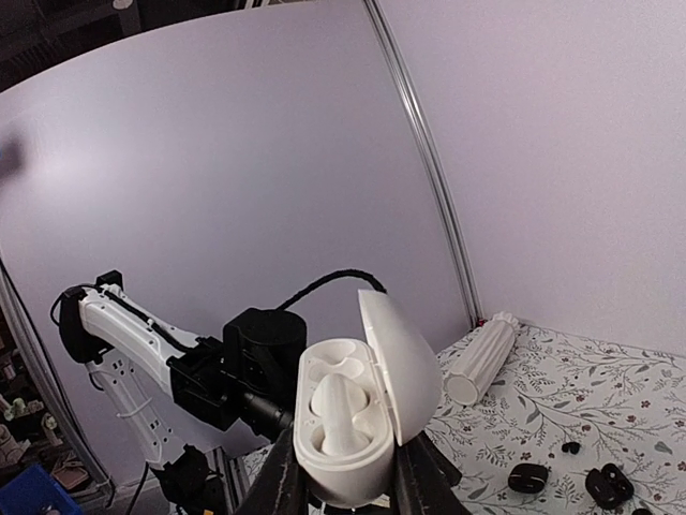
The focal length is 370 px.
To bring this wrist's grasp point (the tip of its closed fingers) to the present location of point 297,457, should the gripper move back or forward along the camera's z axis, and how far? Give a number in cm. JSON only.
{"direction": "back", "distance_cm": 2.0}

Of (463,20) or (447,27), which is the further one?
(447,27)

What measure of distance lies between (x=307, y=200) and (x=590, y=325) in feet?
2.169

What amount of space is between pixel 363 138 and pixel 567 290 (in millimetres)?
568

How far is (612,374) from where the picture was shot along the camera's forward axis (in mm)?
500

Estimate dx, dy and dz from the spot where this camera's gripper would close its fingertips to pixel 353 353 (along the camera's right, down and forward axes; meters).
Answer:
(0.001, -0.024, 0.011)

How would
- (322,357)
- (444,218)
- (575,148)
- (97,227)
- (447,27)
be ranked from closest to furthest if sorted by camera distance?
(322,357) → (575,148) → (97,227) → (447,27) → (444,218)

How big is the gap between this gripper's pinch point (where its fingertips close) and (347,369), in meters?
0.021

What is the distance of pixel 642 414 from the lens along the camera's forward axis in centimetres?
38.5

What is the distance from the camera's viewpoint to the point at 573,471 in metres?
0.365

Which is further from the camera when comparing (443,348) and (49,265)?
(443,348)

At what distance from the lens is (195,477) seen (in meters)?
0.471

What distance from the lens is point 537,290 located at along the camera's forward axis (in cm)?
73.7

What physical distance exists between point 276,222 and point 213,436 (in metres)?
0.500

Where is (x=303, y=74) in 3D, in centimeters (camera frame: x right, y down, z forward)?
(-9.3, -41.5, 77.1)

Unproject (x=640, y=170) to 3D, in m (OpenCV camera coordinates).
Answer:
(0.473, -0.136, 0.441)

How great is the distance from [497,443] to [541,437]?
7.1cm

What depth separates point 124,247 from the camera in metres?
0.638

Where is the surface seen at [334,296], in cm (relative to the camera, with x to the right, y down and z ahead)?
(-2.1, 9.2, 81.8)

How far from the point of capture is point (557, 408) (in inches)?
19.62

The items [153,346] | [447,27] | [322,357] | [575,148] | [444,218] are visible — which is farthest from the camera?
[444,218]

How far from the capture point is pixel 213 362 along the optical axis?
344 millimetres

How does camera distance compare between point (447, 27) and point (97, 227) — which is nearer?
point (97, 227)

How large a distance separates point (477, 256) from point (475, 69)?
1.498 ft

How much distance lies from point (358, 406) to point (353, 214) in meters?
0.757

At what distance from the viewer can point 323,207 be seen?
80.0 centimetres

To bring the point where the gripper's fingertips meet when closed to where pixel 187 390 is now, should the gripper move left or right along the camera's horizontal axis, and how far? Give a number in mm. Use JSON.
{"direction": "left", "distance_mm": 155}
